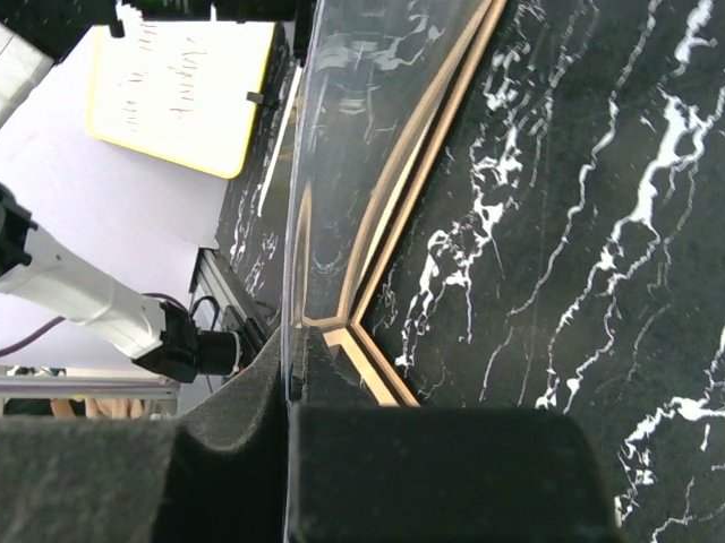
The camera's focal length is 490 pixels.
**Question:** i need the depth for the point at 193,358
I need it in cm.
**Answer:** roughly 61.8 cm

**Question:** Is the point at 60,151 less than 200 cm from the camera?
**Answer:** yes

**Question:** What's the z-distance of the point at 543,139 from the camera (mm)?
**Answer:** roughly 316 mm

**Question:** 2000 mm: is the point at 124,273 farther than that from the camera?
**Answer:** no

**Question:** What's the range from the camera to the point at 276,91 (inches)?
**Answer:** roughly 27.8 in

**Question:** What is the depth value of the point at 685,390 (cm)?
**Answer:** roughly 23.3 cm

